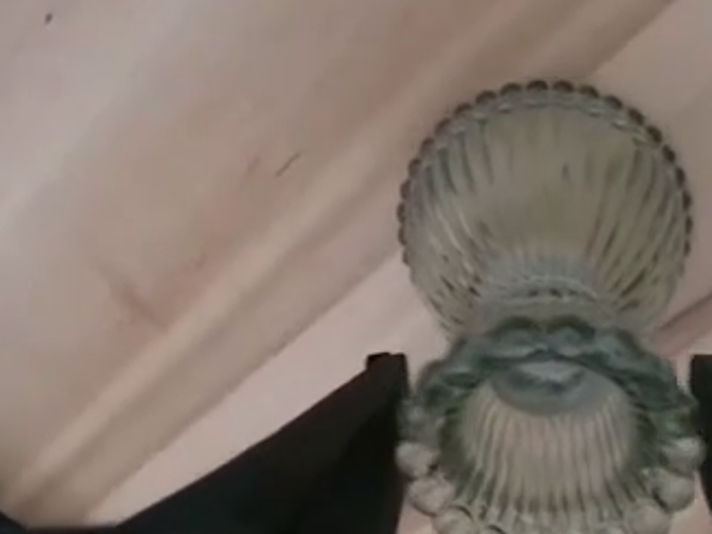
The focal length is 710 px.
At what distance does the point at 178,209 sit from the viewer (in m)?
0.191

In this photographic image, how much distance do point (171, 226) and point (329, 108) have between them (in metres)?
0.054

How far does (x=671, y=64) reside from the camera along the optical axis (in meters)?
0.147

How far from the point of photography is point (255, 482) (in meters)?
0.068

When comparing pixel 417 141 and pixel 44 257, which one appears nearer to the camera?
pixel 417 141

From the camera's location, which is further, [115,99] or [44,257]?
[44,257]

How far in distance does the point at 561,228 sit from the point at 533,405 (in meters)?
0.039

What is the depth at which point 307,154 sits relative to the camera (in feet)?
0.580

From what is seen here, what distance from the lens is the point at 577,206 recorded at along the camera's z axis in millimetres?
129

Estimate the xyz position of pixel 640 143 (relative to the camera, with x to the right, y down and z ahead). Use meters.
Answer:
(0.060, -0.026, 0.142)

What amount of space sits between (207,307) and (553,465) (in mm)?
124

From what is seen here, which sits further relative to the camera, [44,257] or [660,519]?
[44,257]

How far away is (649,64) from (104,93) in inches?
5.09

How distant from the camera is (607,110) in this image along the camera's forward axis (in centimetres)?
14.7

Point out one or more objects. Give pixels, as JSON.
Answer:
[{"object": "clear-greenish glass holder", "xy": [544, 198]}]

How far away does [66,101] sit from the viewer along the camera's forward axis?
7.40 inches

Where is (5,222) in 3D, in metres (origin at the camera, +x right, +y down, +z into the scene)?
(-0.090, -0.012, 0.206)

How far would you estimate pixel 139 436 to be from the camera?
22.3 centimetres
